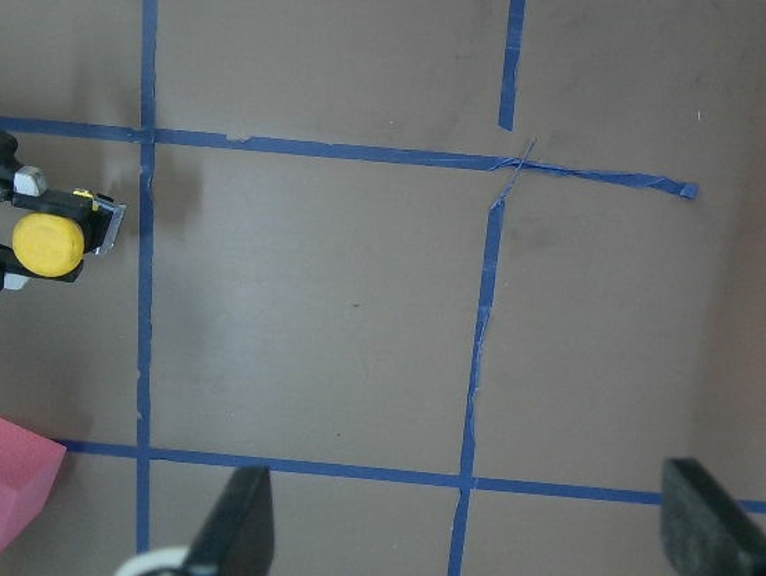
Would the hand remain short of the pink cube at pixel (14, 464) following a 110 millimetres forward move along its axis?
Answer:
Yes.
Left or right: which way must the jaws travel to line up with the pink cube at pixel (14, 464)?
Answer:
Left.
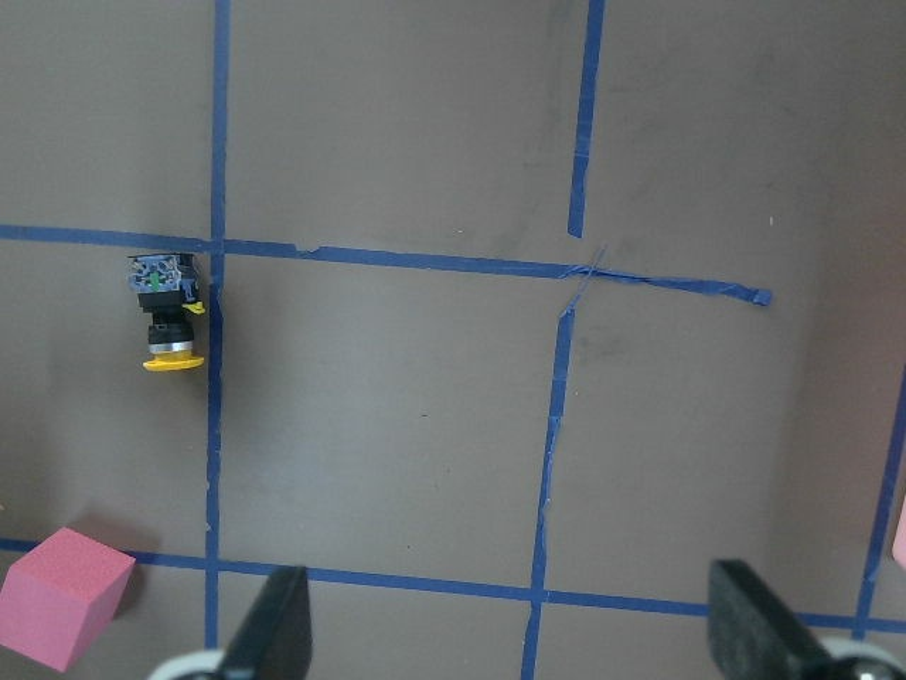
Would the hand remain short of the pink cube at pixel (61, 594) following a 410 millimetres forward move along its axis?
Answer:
No.
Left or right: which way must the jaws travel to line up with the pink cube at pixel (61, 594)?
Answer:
Left.
